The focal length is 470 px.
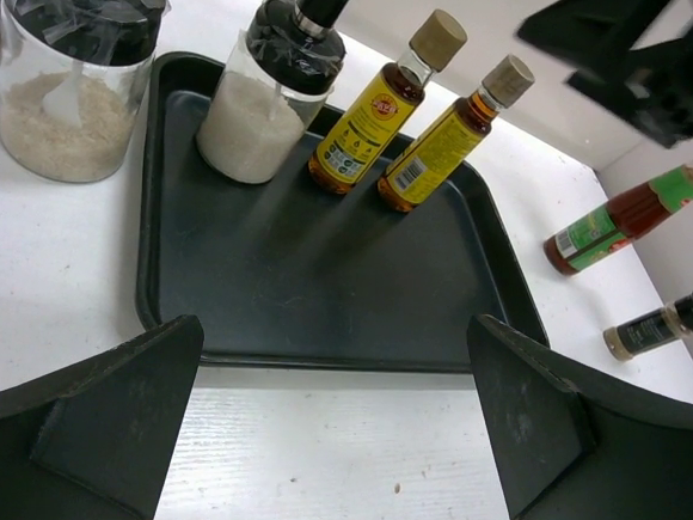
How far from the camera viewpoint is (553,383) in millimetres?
88

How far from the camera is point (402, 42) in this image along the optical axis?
2.011 ft

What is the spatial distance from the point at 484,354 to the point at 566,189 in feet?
2.140

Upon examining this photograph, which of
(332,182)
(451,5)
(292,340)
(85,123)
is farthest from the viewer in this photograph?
(451,5)

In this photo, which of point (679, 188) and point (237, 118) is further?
point (679, 188)

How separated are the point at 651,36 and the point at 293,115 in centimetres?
60.1

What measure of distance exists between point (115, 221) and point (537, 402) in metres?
0.250

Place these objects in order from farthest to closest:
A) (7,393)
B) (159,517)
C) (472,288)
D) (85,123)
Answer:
(472,288) → (85,123) → (159,517) → (7,393)

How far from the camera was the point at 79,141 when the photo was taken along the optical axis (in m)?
0.245

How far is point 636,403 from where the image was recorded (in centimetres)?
7.4

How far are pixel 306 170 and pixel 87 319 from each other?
8.26 inches

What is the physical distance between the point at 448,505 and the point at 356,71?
437 mm

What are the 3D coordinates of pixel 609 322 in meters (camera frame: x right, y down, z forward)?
(0.316, 0.075, 0.552)

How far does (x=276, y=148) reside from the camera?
12.42 inches

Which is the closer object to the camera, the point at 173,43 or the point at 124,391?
the point at 124,391

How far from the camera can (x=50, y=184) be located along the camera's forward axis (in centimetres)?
25.8

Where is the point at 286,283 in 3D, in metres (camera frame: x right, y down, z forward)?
(-0.040, 0.016, 0.312)

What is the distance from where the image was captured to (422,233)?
43.0 centimetres

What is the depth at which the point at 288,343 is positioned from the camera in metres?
0.289

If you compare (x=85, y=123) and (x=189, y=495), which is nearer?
(x=189, y=495)

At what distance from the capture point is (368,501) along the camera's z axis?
0.866 feet

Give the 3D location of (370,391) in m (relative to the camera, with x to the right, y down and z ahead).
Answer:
(0.016, 0.087, 0.306)

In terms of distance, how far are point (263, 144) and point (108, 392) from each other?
0.237 metres
